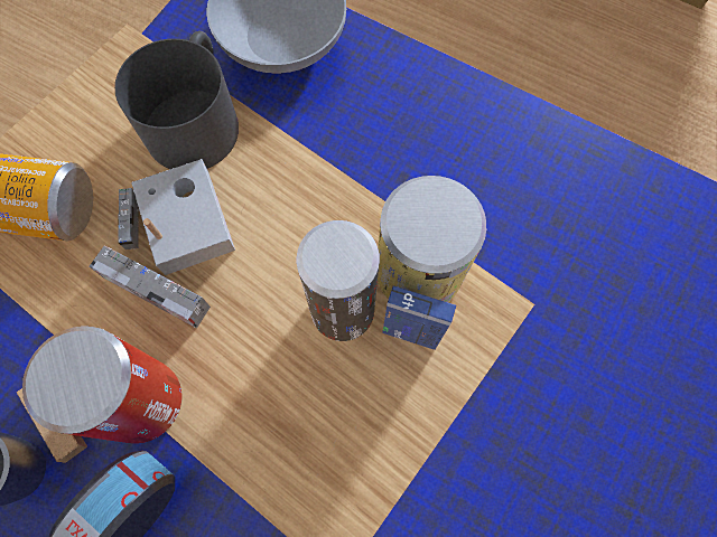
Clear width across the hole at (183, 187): 0.7 inches
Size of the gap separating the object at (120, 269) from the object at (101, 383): 1.5 inches
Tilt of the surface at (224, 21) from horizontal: 47 degrees
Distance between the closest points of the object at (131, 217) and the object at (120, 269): 0.4 inches
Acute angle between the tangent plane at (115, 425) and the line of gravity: 0 degrees
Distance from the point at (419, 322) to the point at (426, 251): 2.3 inches
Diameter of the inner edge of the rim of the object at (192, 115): 3.4 inches
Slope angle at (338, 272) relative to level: 0 degrees
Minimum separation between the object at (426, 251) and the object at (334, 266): 0.4 inches
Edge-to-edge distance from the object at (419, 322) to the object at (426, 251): 0.4 inches
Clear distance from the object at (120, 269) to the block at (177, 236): 0.2 inches
